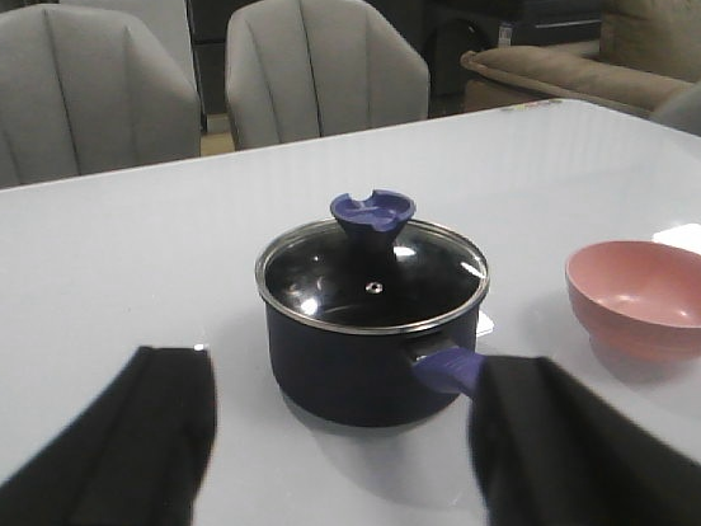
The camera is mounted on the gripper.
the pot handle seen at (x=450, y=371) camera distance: 356mm
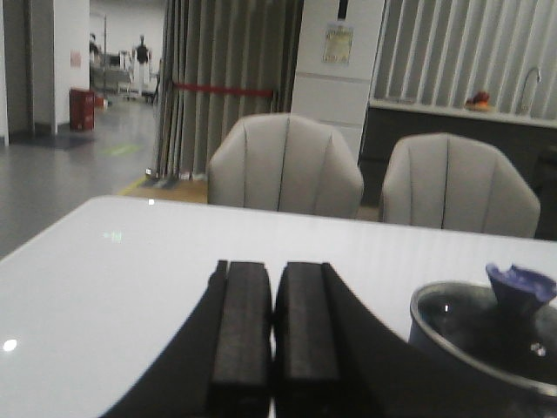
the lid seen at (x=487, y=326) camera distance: 374mm
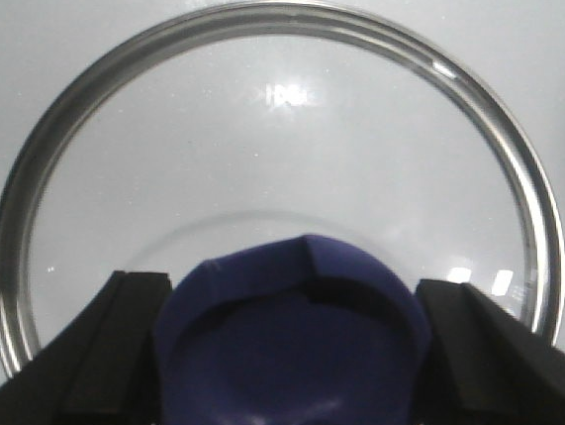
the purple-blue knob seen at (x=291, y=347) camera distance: 91mm
